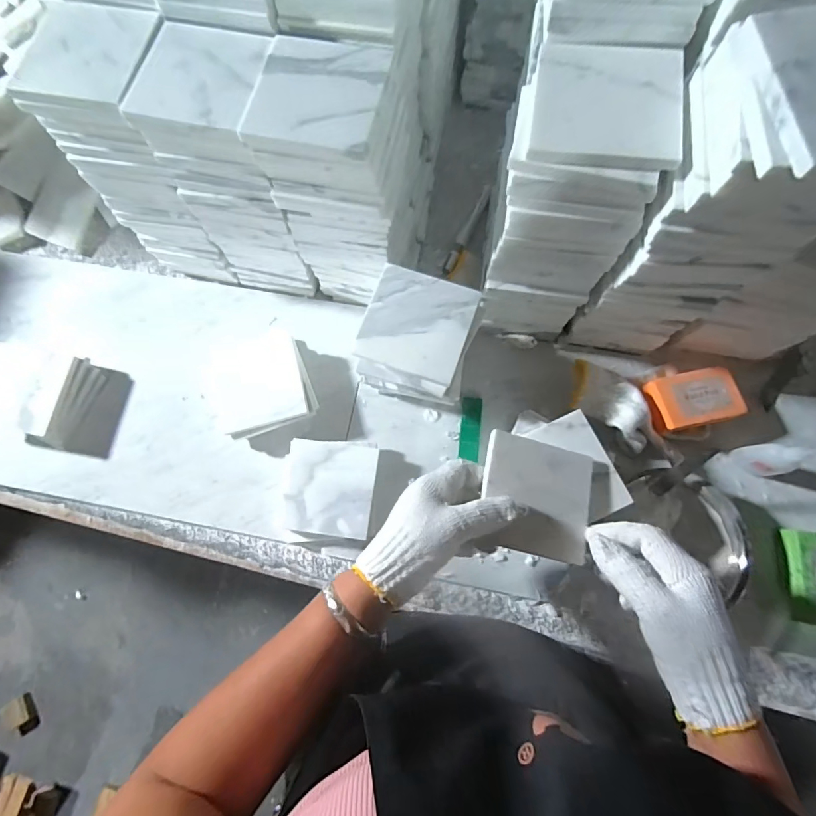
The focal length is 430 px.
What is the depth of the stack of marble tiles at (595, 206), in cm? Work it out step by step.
Edges: (610, 46), (552, 335)
Actual span ≈ 28.0 cm
Span in pixels = sqrt((610 - 552)^2 + (335 - 46)^2) = 295 px
Depth = focal length * actual span / span in pixels = 430 * 28.0 / 295 = 40.8 cm
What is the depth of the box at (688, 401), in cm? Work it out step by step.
Edges: (650, 411), (738, 388)
Actual span ≈ 10.2 cm
Span in pixels = sqrt((738 - 650)^2 + (411 - 388)^2) = 91 px
Depth = focal length * actual span / span in pixels = 430 * 10.2 / 91 = 48.2 cm
